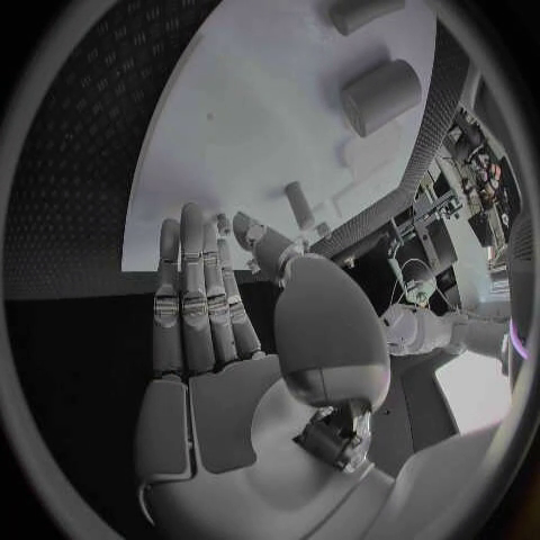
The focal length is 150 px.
Pixel (x=226, y=160) has a depth from the camera of 10.1cm.
For pixel (x=390, y=188) versus pixel (x=226, y=134), closer to the camera is pixel (x=226, y=134).
The estimated depth of pixel (x=217, y=181) from the camera is 11.4cm.
The camera depth at pixel (x=357, y=189) is 20.8cm.
The camera sees pixel (x=375, y=168) at a depth of 16.8cm.
The distance between the camera and pixel (x=313, y=143) comes out to 11.4cm.
